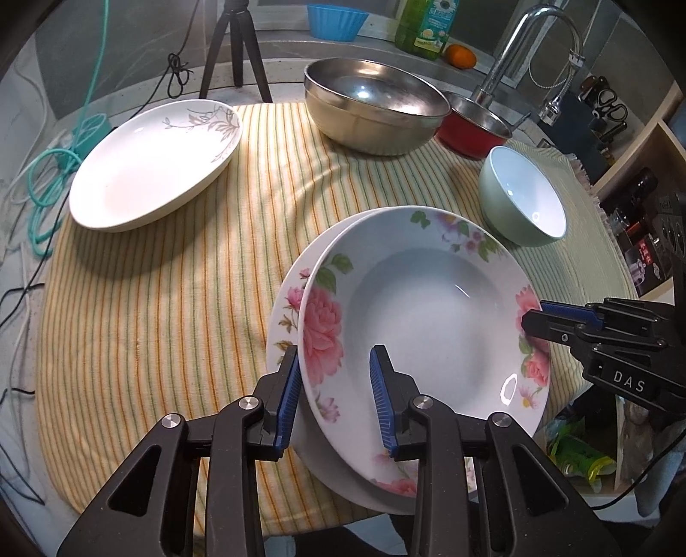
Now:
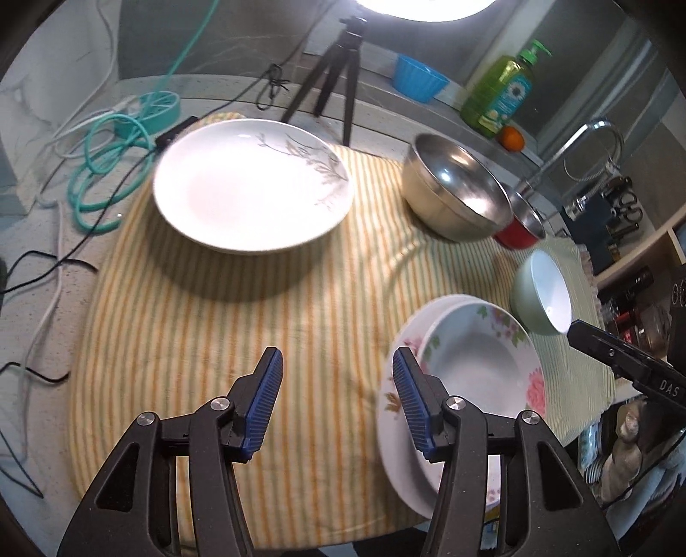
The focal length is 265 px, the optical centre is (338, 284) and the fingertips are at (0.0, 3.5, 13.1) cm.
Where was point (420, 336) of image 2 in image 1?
[316, 261]
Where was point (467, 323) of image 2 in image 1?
[401, 238]
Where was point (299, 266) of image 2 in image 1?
[195, 223]
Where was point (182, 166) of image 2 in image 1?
[95, 172]
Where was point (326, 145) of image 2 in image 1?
[223, 104]
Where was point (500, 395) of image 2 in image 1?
[477, 326]
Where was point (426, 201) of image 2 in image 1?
[335, 121]
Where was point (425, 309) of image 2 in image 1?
[332, 230]
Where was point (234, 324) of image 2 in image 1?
[137, 297]
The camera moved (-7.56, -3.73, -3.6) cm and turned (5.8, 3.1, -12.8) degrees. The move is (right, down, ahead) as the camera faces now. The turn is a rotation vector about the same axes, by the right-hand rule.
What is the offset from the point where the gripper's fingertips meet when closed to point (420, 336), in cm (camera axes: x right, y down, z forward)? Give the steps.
In image 1: (316, 261)
Lens distortion: small
Without the rotation = (316, 261) rotated by (-5.8, -3.1, 12.8) degrees = (304, 282)
Shift in x = 304 - 420 = -116 px
Pixels from centre = 304 - 338 = -34 px
Depth = (focal length * move right - pixels from centre * move ahead) / shift = (265 * (-7.56) - (-34) * (-3.6)) / (-116) = (-2003.4 - 122.4) / (-116) = -2125.8 / (-116) = 18.3 cm
Right of the camera ≈ 5.9 cm
Down from the camera ≈ 3.8 cm
Offset = (right, down, depth) - fingertips = (5.9, 3.8, 18.3) - (0.0, 3.5, 13.1) = (5.9, 0.3, 5.2) cm
Is that point where the fingertips would close? no
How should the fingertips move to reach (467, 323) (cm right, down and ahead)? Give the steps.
In image 1: (401, 238)
Lens distortion: too large to triangulate
Depth by eye ≈ 20.8 cm
Right of the camera ≈ 11.2 cm
Down from the camera ≈ 3.4 cm
Offset = (right, down, depth) - fingertips = (11.2, 3.4, 20.8) - (0.0, 3.5, 13.1) = (11.2, -0.1, 7.7) cm
Is that point where the fingertips would close? no
